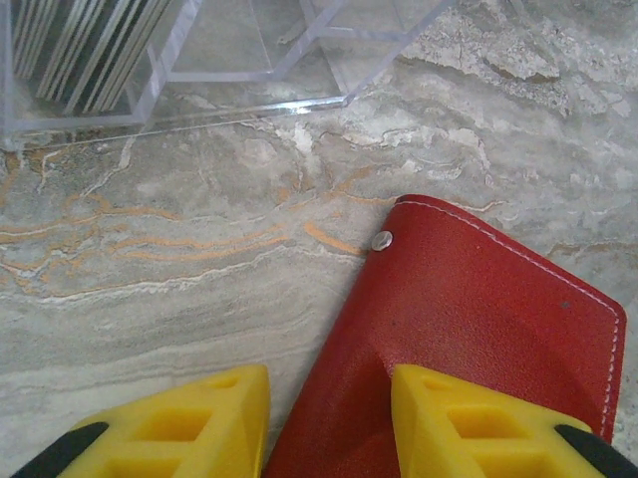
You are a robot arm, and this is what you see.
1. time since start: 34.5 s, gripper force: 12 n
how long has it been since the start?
34.5 s
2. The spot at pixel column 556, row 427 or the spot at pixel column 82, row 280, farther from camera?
the spot at pixel column 82, row 280
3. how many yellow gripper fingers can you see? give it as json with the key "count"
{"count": 2}
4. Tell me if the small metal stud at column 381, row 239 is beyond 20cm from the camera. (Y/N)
N
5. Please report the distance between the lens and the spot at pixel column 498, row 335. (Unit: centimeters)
10.2cm
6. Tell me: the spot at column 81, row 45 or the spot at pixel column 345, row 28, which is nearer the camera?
the spot at column 81, row 45
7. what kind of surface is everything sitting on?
it's a grey, marble-look stone surface with white and orange veins.
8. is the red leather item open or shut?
folded shut
